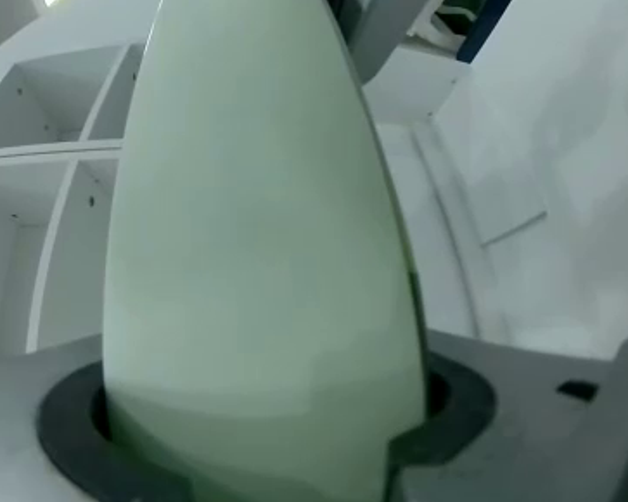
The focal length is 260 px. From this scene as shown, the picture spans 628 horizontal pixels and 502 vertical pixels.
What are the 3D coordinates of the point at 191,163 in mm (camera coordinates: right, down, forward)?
(-31, -22, 59)

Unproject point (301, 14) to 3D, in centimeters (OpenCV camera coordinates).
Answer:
(-0.1, -9.3, 7.7)

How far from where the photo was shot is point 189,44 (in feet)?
0.217

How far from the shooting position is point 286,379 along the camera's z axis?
54 millimetres

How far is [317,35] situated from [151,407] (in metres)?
0.125

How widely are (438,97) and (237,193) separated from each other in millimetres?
869

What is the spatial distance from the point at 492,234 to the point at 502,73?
41.1cm

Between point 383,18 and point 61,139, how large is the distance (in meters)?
0.815

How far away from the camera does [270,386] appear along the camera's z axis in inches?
2.11

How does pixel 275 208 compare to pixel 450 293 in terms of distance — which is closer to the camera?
pixel 275 208

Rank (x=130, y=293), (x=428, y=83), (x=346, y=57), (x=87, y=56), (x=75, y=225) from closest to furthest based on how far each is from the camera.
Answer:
(x=130, y=293) < (x=346, y=57) < (x=75, y=225) < (x=87, y=56) < (x=428, y=83)

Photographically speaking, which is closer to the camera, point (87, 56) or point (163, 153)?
point (163, 153)

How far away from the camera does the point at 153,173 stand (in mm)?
57

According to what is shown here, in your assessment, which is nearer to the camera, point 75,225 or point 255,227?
point 255,227

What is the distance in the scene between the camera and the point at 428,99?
687 millimetres

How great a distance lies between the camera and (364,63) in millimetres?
97

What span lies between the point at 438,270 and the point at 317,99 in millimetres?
692

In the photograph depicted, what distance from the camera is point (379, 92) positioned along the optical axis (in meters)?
0.630

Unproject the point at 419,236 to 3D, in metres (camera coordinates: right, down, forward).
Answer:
(0.279, -0.031, 0.686)

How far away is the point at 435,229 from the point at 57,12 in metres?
1.972

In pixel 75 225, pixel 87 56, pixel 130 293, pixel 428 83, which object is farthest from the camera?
pixel 428 83

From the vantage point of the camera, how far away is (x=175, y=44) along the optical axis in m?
0.065

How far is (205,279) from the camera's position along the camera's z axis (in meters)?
0.055
